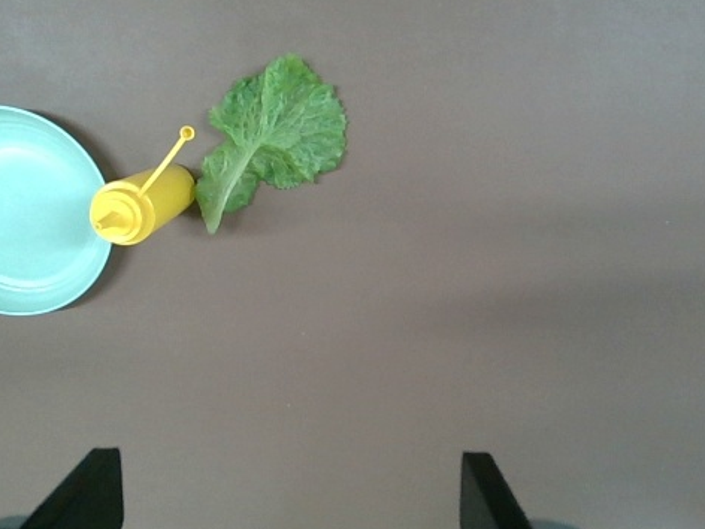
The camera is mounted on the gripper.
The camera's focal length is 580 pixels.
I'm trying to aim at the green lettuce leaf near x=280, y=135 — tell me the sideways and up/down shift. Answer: Left 36 millimeters, then up 125 millimeters.
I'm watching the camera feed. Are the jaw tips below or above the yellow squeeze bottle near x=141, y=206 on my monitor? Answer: Below.
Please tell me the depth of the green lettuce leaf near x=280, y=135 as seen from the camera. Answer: ~525 millimeters.
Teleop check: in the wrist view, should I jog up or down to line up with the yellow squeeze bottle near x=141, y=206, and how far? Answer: Up 64 millimeters.
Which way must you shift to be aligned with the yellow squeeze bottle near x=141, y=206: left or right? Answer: Left.
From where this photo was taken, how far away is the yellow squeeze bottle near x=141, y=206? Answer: ~416 millimeters.
